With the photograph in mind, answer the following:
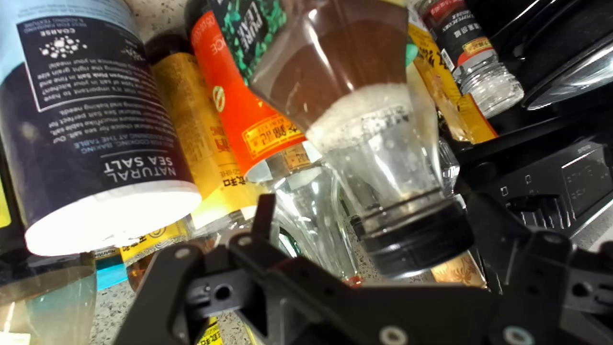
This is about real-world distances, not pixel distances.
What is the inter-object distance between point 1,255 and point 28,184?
78mm

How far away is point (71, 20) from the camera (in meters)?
0.19

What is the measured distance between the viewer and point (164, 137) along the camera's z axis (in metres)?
0.20

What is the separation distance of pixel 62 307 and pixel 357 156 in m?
0.22

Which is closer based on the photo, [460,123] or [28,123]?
[28,123]

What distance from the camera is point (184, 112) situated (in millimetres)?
254

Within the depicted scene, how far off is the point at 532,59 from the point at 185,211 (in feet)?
1.50

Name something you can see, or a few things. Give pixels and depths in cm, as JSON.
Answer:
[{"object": "tub", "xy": [96, 129], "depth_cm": 17.4}, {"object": "black lid", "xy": [416, 242], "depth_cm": 12.2}, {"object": "little jar", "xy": [471, 53], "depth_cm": 34.9}]

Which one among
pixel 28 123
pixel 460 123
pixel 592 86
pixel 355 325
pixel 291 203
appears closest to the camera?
pixel 355 325

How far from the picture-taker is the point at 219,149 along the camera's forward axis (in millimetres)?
248

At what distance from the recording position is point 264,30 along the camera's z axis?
0.517 ft

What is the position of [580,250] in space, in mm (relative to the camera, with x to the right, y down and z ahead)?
(91, 26, 119)

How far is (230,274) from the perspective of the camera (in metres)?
0.11

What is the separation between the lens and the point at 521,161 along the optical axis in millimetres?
580

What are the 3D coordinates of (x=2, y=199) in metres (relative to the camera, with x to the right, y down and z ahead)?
(-0.180, 0.015, 0.207)

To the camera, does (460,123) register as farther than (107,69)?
Yes

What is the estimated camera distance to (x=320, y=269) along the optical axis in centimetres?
9.3

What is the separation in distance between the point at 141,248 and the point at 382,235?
0.660ft
